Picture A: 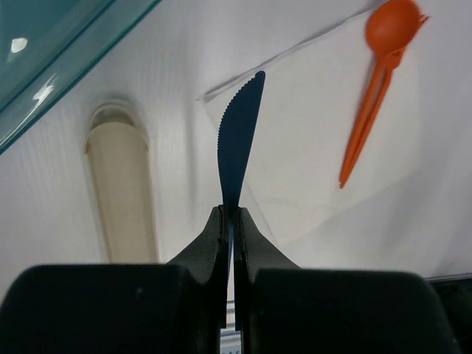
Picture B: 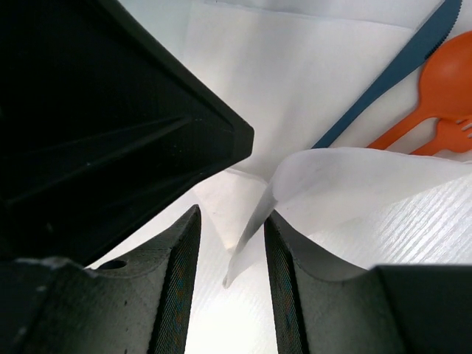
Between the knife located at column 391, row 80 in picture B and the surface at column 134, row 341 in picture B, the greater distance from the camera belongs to the knife located at column 391, row 80 in picture B.
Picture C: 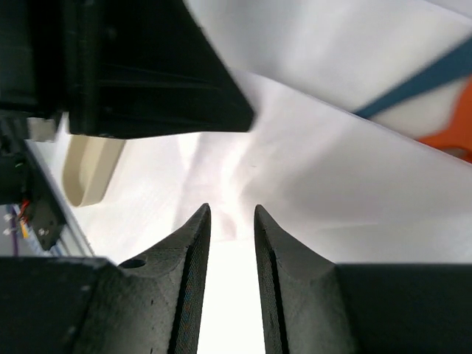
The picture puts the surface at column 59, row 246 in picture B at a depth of 7.2 centimetres.
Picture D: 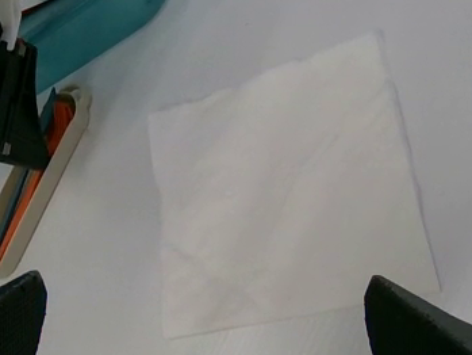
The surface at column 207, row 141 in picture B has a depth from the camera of 9.6 centimetres.
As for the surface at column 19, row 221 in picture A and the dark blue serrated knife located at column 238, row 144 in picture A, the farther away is the surface at column 19, row 221 in picture A.
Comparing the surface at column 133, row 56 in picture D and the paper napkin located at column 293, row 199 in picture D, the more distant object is the surface at column 133, row 56 in picture D.
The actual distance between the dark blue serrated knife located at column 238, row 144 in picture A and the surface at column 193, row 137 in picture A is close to 14.6 centimetres.
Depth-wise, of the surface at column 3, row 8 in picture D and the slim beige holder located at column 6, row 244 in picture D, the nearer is the surface at column 3, row 8 in picture D.
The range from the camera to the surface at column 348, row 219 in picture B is 18.7 centimetres.
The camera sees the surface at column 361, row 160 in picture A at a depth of 32.1 centimetres.
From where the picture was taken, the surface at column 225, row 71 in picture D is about 45.8 centimetres away.
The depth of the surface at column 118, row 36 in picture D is 52.2 centimetres.
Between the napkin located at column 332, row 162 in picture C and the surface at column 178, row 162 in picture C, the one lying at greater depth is the surface at column 178, row 162 in picture C.
